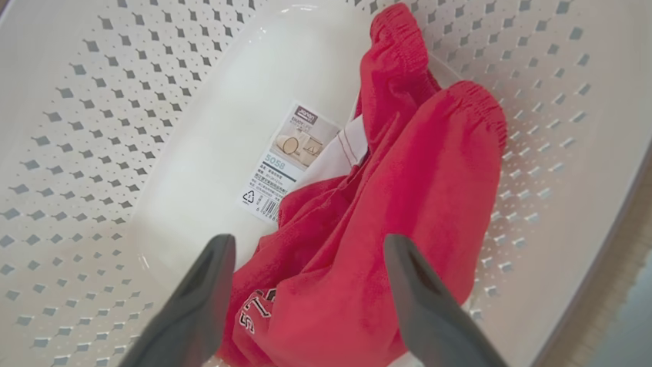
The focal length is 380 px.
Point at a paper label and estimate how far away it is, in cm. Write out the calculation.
Pixel: (288, 157)
Edges: (257, 216), (317, 115)
Apparent span = sqrt((317 - 257)**2 + (216 - 115)**2) = 117 px
Physical span ~ 8.7 cm
Depth = focal length * physical span / apparent span = 380 * 8.7 / 117 = 28.3 cm
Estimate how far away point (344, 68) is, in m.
0.266
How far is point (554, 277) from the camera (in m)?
0.134
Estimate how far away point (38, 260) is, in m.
0.210
